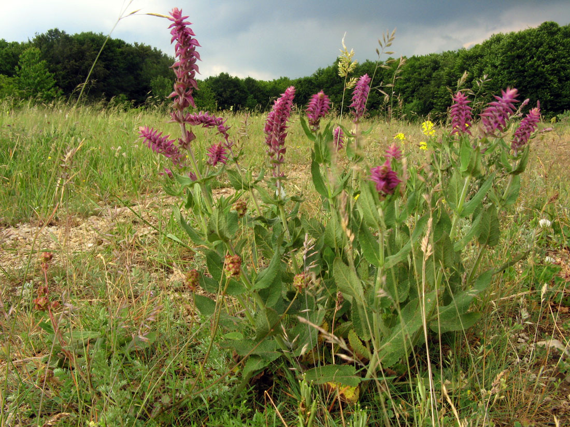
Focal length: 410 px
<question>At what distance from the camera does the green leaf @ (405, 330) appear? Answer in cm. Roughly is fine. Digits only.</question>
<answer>46</answer>
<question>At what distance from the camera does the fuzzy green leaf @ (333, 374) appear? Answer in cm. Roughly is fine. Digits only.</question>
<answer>48</answer>
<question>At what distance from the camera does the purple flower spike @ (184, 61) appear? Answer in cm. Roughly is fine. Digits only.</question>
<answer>50</answer>
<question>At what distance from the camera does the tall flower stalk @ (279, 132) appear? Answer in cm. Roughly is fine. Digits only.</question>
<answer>62</answer>
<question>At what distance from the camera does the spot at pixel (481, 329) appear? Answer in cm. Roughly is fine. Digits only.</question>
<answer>60</answer>
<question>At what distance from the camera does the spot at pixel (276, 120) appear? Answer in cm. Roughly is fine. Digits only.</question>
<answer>60</answer>
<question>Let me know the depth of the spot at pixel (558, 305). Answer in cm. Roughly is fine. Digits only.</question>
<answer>66</answer>
